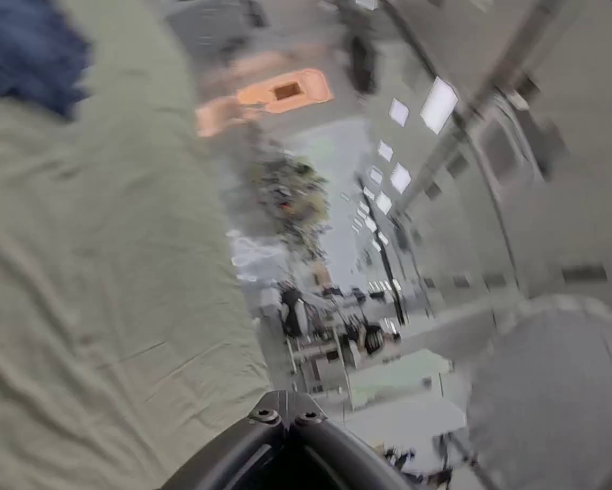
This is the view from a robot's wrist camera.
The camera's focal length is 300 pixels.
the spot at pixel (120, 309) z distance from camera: 37 cm
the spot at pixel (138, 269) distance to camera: 44 cm
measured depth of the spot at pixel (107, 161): 38 cm
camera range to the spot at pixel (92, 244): 33 cm
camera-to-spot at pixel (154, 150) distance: 54 cm
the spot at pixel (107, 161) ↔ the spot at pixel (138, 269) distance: 18 cm
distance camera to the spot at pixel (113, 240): 38 cm
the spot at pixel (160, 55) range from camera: 62 cm
